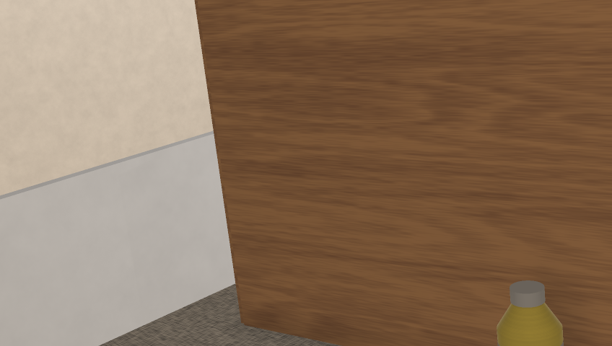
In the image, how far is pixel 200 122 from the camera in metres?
4.179

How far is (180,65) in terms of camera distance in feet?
13.378

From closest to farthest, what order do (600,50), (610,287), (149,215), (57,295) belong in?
(600,50) < (610,287) < (57,295) < (149,215)

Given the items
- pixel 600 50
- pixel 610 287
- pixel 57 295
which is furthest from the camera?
pixel 57 295

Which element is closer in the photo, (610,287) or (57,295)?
(610,287)

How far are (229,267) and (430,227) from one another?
73.5cm

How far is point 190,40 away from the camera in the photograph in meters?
4.089

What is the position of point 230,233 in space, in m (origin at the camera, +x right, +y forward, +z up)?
(-0.089, 1.110, -0.072)

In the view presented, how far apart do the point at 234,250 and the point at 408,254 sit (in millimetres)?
240

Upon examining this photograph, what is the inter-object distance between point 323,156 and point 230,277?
676mm

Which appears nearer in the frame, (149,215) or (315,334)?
(315,334)

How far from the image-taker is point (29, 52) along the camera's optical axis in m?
3.682

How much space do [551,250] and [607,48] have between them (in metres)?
0.194

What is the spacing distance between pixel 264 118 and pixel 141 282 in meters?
0.561

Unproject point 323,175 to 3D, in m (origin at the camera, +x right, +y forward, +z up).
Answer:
(0.019, 0.997, -0.003)

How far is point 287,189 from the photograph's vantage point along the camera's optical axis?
1032 mm

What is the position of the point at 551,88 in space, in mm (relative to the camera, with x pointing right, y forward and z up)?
(213, 818, 74)

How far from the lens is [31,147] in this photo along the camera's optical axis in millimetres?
3739

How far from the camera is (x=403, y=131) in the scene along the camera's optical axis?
3.024 feet

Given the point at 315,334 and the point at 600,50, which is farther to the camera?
the point at 315,334

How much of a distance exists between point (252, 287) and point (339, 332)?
12.5 cm

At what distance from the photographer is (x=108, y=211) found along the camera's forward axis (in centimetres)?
143.0

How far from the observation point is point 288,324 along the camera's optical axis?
1089mm
